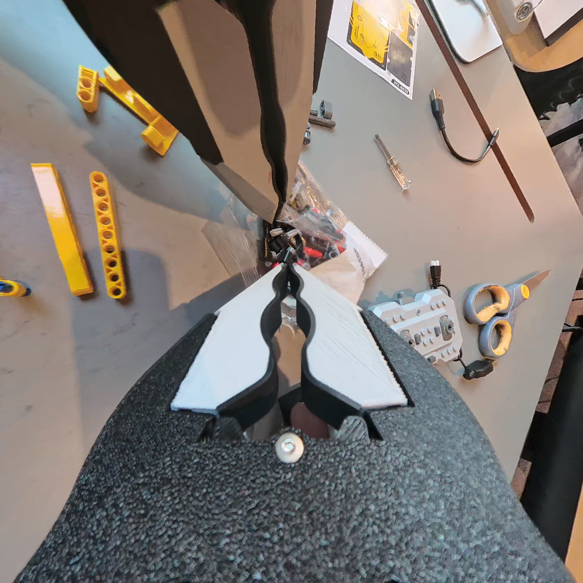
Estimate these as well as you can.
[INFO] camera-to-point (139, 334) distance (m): 0.145
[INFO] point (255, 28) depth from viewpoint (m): 0.082
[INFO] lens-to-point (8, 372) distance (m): 0.120
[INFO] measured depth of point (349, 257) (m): 0.180
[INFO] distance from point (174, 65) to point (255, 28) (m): 0.036
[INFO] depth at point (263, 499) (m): 0.044
